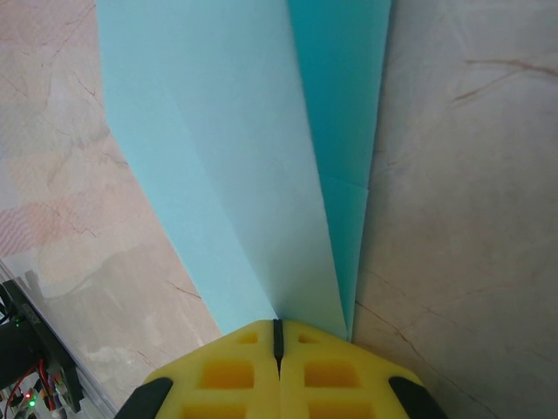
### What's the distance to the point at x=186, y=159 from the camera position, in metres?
The point at x=186, y=159 sits about 0.100 metres away.

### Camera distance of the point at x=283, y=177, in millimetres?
I'd estimate 77 millimetres.

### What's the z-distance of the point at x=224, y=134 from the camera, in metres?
It's 0.085 metres away.

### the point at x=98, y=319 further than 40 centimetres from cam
no

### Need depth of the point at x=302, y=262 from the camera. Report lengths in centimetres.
That's 8.0 centimetres.

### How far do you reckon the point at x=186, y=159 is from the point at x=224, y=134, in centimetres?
I get 2.0 centimetres.

